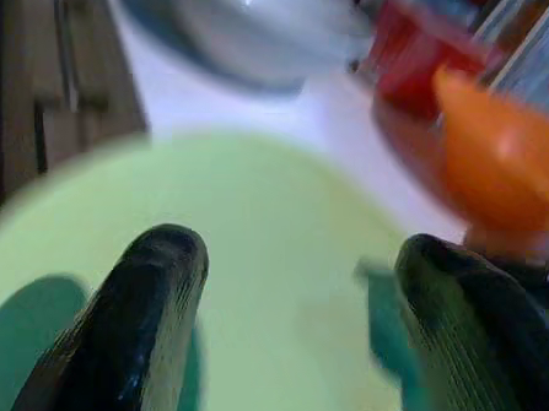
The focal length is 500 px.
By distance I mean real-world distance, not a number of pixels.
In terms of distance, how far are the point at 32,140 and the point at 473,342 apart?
0.600m

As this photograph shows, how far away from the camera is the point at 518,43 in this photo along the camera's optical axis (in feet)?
1.709

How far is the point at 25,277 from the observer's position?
0.140 meters

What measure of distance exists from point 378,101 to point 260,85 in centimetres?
18.8

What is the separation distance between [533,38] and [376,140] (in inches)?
9.38

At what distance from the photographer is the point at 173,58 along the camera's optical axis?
33.6 cm

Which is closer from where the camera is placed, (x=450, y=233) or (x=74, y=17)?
(x=450, y=233)

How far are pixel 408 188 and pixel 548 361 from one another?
312 millimetres

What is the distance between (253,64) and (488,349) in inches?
10.60

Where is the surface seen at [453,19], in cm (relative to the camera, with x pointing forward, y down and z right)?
(53.4, -19.9, 19.0)

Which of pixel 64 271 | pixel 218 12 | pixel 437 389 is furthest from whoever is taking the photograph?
pixel 218 12

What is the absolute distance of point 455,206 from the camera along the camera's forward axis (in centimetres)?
38.0

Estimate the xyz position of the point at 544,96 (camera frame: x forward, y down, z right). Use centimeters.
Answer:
(57.3, -12.4, 30.7)

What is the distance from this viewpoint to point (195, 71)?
0.336m

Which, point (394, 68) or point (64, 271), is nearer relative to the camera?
point (64, 271)

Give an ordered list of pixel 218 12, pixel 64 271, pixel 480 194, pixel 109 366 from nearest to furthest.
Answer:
1. pixel 109 366
2. pixel 64 271
3. pixel 218 12
4. pixel 480 194

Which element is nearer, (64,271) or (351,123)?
(64,271)

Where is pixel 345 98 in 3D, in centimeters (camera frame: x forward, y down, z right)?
(44.3, -9.5, 6.2)

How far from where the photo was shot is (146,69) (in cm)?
31.2

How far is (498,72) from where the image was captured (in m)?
0.539

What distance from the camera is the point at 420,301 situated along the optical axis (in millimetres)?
95

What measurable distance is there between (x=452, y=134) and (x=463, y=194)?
0.155ft

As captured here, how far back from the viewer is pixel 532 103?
22.52 inches
